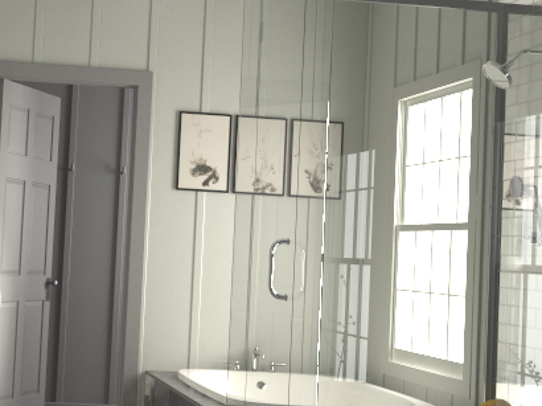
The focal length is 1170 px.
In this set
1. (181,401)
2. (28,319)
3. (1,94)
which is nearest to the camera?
(181,401)

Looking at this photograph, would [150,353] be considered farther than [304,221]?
Yes

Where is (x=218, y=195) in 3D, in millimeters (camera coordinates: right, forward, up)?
(-307, 6891, 46)

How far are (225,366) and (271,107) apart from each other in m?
2.55

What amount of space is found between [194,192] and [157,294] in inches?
24.9

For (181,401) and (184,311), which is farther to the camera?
(184,311)

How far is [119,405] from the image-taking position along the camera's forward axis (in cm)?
670

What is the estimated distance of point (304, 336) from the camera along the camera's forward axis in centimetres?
416

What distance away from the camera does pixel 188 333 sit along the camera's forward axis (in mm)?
6812

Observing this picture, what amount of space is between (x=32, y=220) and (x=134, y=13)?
4.60 ft

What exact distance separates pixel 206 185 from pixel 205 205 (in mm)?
116

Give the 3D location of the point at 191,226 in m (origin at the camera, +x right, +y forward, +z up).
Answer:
(-0.47, 6.84, -0.14)

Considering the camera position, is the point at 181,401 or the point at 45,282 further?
the point at 45,282

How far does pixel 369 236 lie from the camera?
4068mm

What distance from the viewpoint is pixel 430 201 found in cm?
413

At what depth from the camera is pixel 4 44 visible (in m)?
6.57

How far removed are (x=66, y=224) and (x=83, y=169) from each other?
1.30ft

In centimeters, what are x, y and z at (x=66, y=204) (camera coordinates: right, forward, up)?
(-139, 792, -1)

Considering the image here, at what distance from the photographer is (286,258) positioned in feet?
14.5

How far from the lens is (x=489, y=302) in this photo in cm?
418

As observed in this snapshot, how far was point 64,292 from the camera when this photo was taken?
25.9 feet

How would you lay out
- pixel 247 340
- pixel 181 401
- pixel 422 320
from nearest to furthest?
pixel 422 320, pixel 247 340, pixel 181 401

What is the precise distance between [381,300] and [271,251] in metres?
0.49
